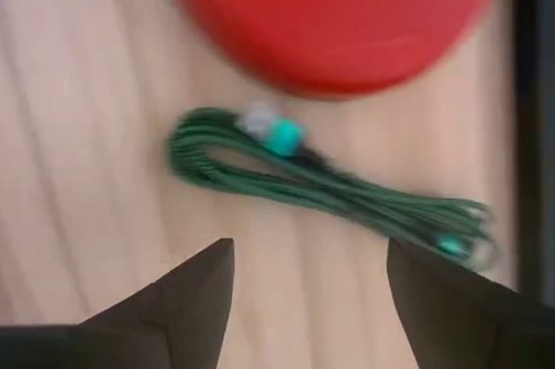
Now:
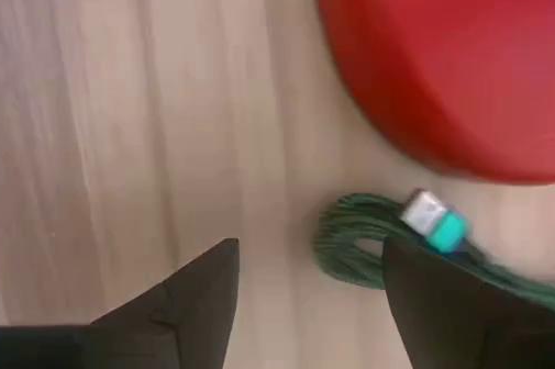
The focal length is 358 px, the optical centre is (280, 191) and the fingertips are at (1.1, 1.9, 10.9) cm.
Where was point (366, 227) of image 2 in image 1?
[205, 134]
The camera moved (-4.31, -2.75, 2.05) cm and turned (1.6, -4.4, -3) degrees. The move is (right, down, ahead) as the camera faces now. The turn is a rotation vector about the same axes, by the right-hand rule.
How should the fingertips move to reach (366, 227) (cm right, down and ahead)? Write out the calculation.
Match in image 1: (205, 134)
Lens distortion: small
Corrected for the turn = (205, 134) rotated by (-1.6, 4.4, 3) degrees = (236, 142)
Disparity in x = 236 - 366 = -130 px
Pixels from centre = 236 - 280 = -44 px
Depth = (focal length * move right - pixels from centre * move ahead) / disparity = (358 * (-4.31) - (-44) * 2.05) / (-130) = (-1542.98 - (-90.2)) / (-130) = -1452.78 / (-130) = 11.2 cm
Right of the camera = (x - centre x) * depth / focal length = (366 - 280) * 11.2 / 358 = 2.7 cm
Down from the camera = (y - centre y) * depth / focal length = (227 - 191) * 11.2 / 358 = 1.1 cm
From the fingertips = (right, down, depth) - fingertips = (2.7, 1.1, 11.2) - (1.1, 1.9, 10.9) = (1.6, -0.8, 0.3) cm
Between the fingers? maybe
